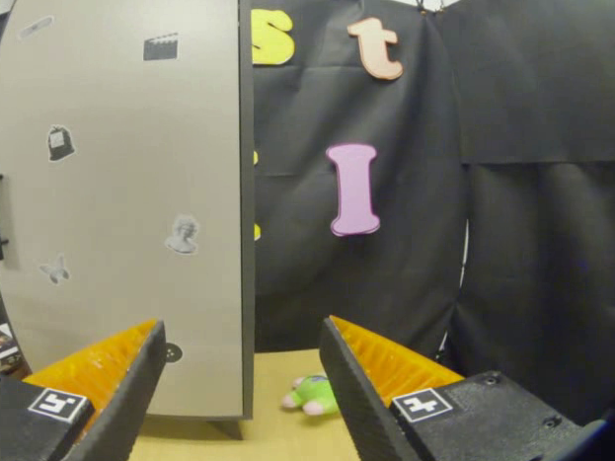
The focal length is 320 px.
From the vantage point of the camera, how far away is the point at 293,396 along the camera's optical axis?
1.894ft

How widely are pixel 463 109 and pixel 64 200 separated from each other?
117.1 centimetres

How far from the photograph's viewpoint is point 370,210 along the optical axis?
98.1 cm

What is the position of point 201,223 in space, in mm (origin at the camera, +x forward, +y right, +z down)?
(328, -113, -8)

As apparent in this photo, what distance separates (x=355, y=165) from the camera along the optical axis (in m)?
0.957

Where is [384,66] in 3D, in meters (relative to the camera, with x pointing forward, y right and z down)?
(0.929, 0.292, -0.612)

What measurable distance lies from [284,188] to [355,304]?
0.480 meters

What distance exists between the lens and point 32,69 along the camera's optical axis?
8.63 inches

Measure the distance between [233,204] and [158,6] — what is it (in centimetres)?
29.4

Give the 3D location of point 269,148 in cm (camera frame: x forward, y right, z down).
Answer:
(90.7, -10.9, -27.5)

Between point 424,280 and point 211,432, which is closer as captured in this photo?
point 211,432

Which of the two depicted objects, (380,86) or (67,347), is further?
(380,86)

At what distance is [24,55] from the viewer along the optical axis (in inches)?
8.22

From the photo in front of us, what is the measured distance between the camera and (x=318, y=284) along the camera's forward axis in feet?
3.192

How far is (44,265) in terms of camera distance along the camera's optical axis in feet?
0.904

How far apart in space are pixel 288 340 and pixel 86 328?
2.462ft

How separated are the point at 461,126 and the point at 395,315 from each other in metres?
0.772

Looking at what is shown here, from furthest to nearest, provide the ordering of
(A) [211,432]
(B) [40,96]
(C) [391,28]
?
(C) [391,28] > (A) [211,432] > (B) [40,96]

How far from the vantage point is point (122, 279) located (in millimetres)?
312

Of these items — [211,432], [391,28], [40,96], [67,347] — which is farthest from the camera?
[391,28]

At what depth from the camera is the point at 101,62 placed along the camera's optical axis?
251 millimetres

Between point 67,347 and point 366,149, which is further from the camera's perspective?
point 366,149

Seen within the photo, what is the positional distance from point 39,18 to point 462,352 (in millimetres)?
1518
